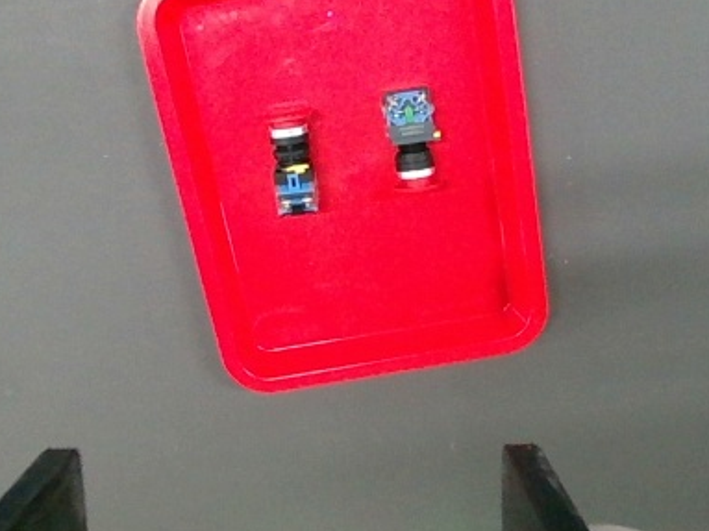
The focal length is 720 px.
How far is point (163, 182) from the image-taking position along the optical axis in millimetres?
560

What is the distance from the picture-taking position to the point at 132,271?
1.918 feet

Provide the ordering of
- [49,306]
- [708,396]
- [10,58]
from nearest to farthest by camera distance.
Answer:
[10,58] → [49,306] → [708,396]

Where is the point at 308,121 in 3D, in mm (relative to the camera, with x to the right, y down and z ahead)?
(-36, -111, 545)

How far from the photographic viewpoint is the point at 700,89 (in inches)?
21.40

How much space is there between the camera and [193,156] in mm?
535

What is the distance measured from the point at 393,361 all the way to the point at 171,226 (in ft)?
0.690

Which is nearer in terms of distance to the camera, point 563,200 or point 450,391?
point 563,200

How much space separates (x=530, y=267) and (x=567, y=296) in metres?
0.053

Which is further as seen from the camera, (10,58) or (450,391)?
(450,391)

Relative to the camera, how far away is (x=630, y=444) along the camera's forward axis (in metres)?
0.649

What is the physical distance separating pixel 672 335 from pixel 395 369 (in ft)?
0.781

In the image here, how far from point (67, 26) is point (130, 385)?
300mm

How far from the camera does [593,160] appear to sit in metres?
0.561

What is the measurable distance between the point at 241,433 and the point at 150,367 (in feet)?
0.325

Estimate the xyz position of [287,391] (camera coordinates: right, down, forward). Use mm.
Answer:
(-58, 108, 625)

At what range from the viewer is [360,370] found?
59.3cm

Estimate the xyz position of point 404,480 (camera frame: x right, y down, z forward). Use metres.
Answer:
(0.045, 0.193, 0.658)

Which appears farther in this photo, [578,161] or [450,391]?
[450,391]

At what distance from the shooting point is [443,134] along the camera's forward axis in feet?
1.809

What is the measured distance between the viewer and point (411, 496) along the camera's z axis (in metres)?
0.664

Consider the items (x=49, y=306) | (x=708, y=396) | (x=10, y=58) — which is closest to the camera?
(x=10, y=58)

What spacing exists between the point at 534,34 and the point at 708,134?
0.160 m
